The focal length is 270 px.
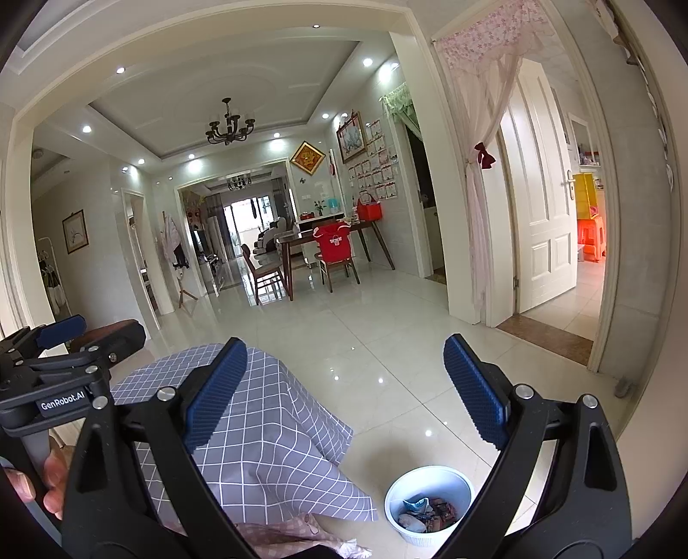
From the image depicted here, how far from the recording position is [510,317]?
5.440ft

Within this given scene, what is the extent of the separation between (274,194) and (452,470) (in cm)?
527.6

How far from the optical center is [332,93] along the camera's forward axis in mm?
3022

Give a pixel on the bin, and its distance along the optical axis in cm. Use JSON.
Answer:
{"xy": [430, 477], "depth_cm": 54.9}

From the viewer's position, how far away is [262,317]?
2.789 meters

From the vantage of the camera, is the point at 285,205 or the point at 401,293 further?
the point at 285,205

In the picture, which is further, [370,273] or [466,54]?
[370,273]

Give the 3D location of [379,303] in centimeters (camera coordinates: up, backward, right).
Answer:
(-36.2, -252.6, 31.2)

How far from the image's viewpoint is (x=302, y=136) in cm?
446.0

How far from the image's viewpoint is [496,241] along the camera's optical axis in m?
1.480

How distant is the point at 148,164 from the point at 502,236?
15.901 feet

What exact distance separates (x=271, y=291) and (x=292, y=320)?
1306mm

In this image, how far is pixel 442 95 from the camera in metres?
1.363

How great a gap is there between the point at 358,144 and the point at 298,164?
60.61 inches

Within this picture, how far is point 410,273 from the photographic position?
3171 millimetres

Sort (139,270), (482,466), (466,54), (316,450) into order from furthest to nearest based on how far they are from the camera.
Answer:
(139,270) → (466,54) → (482,466) → (316,450)

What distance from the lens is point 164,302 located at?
361.1cm

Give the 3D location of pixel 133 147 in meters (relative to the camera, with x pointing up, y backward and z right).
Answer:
(1.600, -2.440, -2.871)
